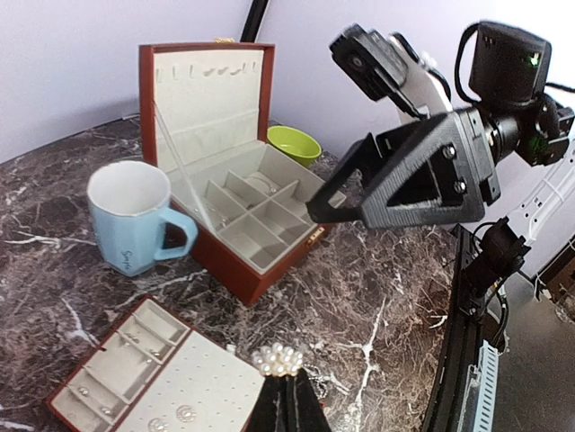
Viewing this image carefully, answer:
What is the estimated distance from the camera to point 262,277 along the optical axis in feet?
1.04

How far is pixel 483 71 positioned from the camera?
182 millimetres

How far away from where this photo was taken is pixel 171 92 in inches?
13.21

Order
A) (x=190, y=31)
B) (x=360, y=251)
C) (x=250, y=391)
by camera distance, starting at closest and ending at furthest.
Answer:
(x=250, y=391), (x=360, y=251), (x=190, y=31)

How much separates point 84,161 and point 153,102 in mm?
223

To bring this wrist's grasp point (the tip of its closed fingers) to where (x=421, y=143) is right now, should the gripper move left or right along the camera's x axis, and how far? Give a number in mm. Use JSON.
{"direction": "right", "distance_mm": 73}

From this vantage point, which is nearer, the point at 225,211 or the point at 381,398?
the point at 381,398

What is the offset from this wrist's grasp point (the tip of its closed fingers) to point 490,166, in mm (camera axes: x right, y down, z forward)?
(130, -86, 69)

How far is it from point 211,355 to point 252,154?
0.33 metres

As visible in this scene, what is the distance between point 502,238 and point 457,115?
0.40 metres

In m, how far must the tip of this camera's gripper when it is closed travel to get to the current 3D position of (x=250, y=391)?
0.19

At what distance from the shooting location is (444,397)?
32.2 cm

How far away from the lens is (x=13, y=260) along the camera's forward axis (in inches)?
10.59

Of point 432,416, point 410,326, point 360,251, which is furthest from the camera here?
point 360,251

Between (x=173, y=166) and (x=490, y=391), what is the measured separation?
560mm

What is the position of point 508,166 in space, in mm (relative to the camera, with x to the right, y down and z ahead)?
(528, -118, 572)

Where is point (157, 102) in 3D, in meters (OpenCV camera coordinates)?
(-0.142, -0.134, 0.326)

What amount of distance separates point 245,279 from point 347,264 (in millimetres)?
189

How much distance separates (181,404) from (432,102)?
1.016 ft

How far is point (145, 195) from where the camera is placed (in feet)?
1.02

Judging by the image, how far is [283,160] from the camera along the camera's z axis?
0.51m

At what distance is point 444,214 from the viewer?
0.15 m

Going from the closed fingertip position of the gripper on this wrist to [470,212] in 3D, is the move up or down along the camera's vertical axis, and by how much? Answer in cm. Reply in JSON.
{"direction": "up", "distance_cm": 5.6}

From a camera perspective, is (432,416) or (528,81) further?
(432,416)

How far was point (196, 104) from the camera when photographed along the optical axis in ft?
1.25

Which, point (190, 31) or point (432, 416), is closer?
point (432, 416)

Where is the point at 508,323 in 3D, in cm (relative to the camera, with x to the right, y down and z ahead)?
(45.0, 20.9, 46.7)
